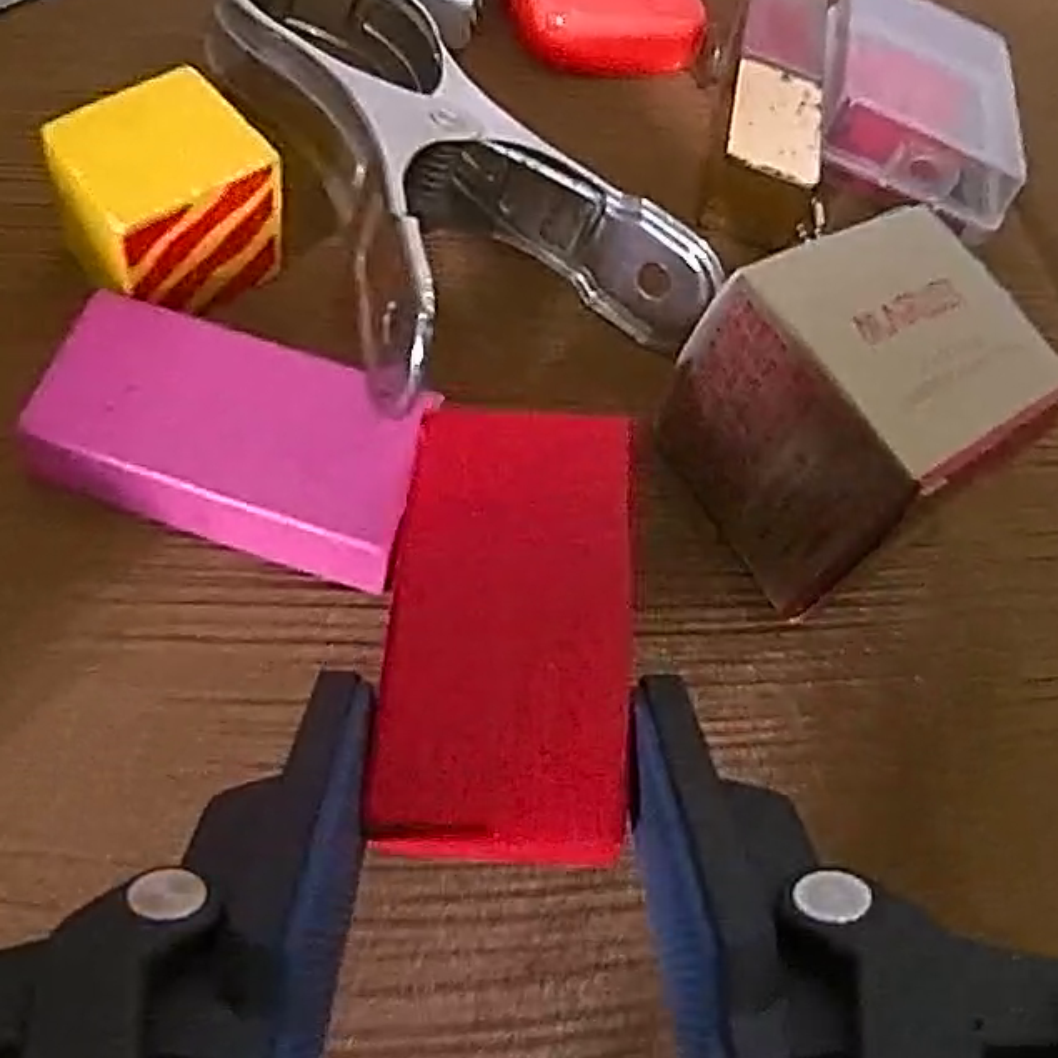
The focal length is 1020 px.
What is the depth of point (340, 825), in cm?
9.0
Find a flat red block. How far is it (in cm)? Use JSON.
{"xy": [515, 558], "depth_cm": 11.9}
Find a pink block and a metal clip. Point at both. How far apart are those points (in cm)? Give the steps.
Pink block: pixel (214, 444), depth ~ 14.1 cm
Metal clip: pixel (447, 142), depth ~ 16.7 cm
Difference across the image ~ 5.9 cm
Depth difference = 16.7 - 14.1 = 2.6 cm
Straight-line distance = sqrt(difference across the image**2 + depth difference**2) = sqrt(5.9**2 + 2.6**2) = 6.4 cm
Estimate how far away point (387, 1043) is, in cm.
11.2
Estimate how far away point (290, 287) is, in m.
0.175
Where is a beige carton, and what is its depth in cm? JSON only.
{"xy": [863, 392], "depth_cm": 12.7}
